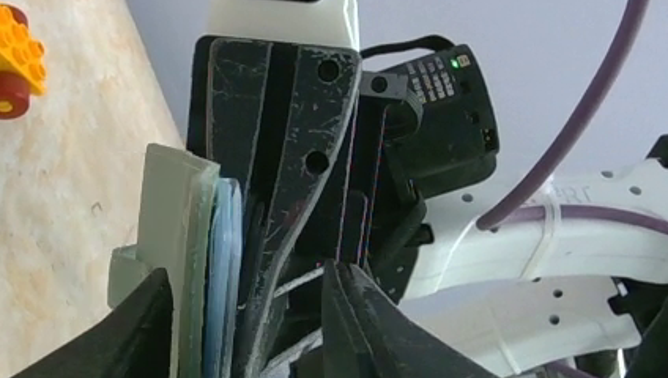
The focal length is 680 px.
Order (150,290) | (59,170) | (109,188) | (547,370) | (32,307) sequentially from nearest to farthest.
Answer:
(150,290) → (32,307) → (59,170) → (109,188) → (547,370)

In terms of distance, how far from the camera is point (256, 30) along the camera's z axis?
258 mm

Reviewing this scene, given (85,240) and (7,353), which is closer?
(7,353)

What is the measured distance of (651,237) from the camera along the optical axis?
0.416m

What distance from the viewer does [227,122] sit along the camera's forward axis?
0.753ft

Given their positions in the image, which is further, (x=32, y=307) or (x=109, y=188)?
(x=109, y=188)

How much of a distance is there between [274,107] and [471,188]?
0.178 meters

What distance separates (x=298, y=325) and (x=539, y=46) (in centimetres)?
60.9

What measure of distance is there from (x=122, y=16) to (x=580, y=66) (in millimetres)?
494

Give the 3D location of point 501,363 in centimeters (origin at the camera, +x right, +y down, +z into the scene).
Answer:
(11.9, 12.6, 50.8)

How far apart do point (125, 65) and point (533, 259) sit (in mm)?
400

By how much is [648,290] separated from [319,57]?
33.7 centimetres

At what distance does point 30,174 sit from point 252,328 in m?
0.257

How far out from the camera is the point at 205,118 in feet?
0.764

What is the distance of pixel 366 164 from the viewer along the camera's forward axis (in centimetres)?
26.3

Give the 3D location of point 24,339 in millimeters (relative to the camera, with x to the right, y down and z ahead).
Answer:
(-160, 78, 334)

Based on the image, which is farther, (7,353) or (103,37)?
(103,37)

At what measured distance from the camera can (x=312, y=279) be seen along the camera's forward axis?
0.247m

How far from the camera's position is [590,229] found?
40.9 cm

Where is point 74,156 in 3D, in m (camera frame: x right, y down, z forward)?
(-0.179, -0.022, 0.452)

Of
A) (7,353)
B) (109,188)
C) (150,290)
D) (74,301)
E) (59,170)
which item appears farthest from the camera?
(109,188)

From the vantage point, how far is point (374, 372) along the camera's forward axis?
90 millimetres

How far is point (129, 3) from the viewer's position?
28.23 inches
